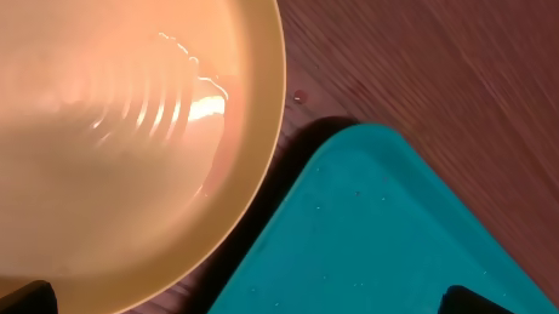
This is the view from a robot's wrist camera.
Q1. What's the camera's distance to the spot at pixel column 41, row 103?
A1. 5.9 inches

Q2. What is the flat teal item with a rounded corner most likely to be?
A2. a tray or cutting board

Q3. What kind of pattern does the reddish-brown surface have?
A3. wood grain

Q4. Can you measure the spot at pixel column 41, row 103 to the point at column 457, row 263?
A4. 11.7 inches

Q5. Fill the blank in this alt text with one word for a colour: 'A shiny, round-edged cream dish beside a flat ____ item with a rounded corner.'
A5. teal

